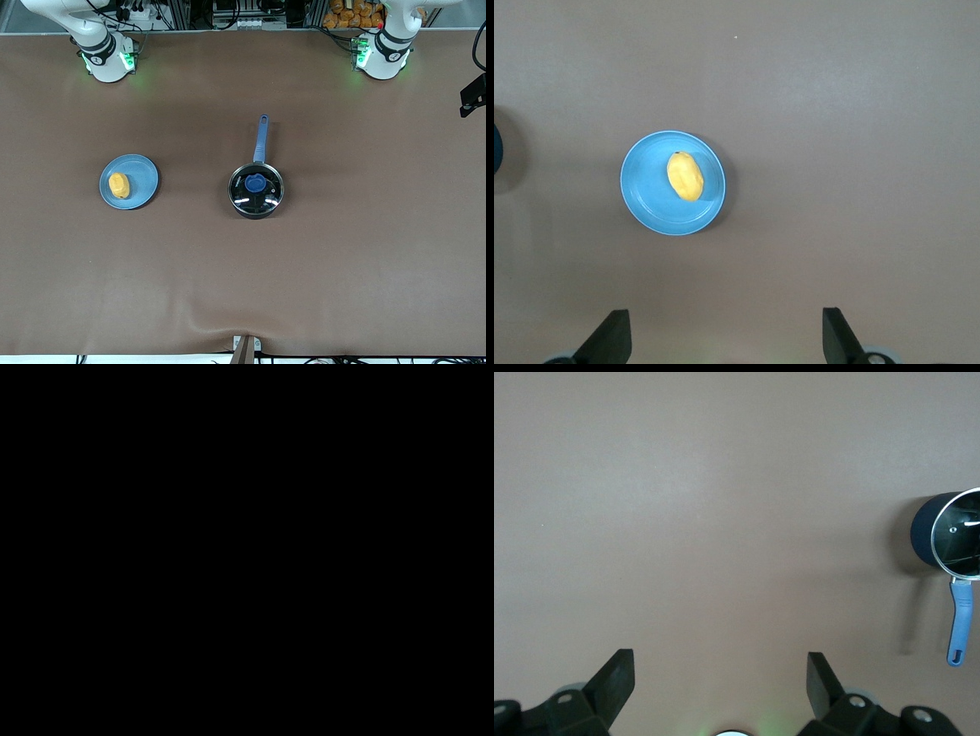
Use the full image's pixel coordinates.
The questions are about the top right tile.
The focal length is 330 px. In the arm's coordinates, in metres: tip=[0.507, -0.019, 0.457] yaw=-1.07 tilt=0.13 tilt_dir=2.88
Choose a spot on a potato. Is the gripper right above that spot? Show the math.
Potato: at (684, 176)
Where the gripper would land: (763, 175)
Offset right in the image ≈ -0.127 m
Offset up in the image ≈ 0.009 m
Image right, in the arm's axes = (cos(yaw), sin(yaw)) = (cos(-1.07), sin(-1.07)) = (0.480, -0.877)
Image up, in the arm's axes = (-sin(yaw), cos(yaw)) = (0.877, 0.480)
Move = offset right × image right + offset up × image up = -0.127 × (0.480, -0.877) + 0.009 × (0.877, 0.480) = (-0.053, 0.116) m
New position = tip + move = (0.507, -0.019) + (-0.053, 0.116) = (0.454, 0.097) m
Distance to move = √((-0.053)² + 0.116²) = 0.128 m
Lined up (within 0.02 m)? 0.128 ≥ 0.02, so no
